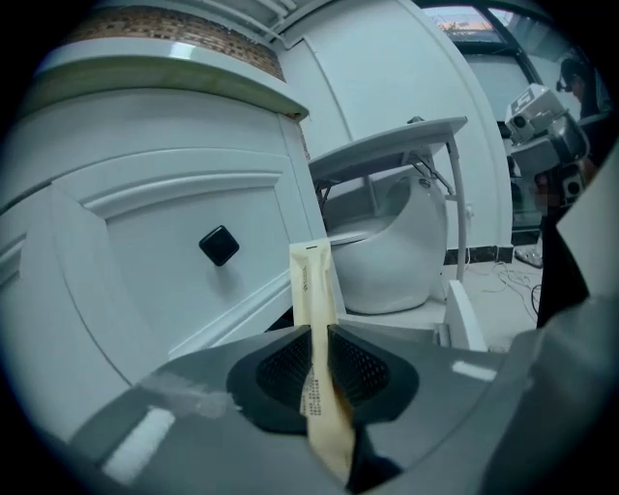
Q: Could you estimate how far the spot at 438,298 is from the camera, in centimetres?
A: The depth is 58.6 centimetres.
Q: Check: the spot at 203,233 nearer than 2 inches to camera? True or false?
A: False.
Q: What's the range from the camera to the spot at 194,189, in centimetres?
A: The camera is 10.5 centimetres from the spot at 194,189.
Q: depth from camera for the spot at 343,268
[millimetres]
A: I'd estimate 597 millimetres.
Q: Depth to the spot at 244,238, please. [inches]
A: 5.8 inches or so.
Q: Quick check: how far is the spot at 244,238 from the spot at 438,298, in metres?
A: Somewhere around 0.879 metres.
